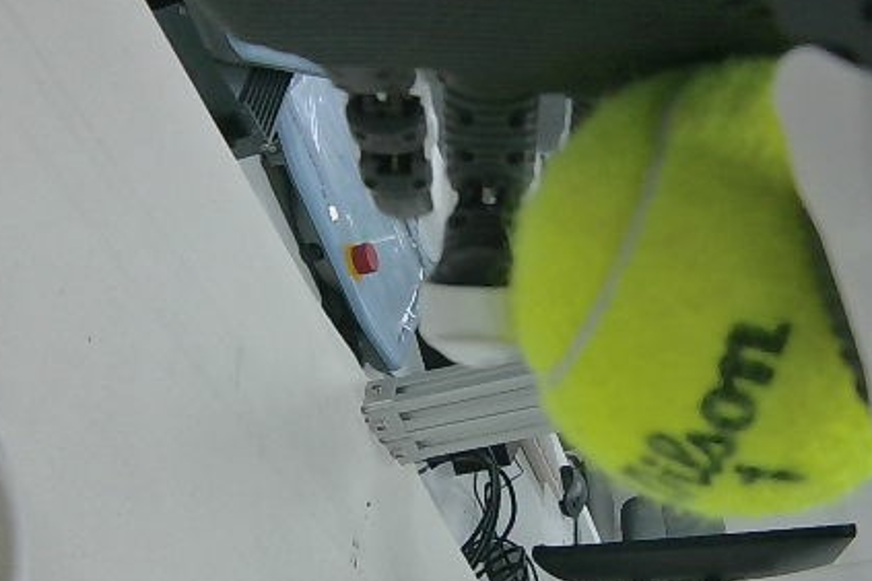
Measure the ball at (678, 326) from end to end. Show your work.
Actual size ≈ 4.0 cm
Endpoints: (614, 96), (732, 514)
Size in the image = √((732 − 614)² + (514 − 96)²) = 434 px
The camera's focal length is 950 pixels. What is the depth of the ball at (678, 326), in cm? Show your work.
Depth = focal length × actual size / size in the image = 950 × 4.0 / 434 = 8.8 cm
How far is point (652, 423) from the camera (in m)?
0.085
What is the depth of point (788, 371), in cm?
7.9
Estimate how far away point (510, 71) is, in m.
0.086
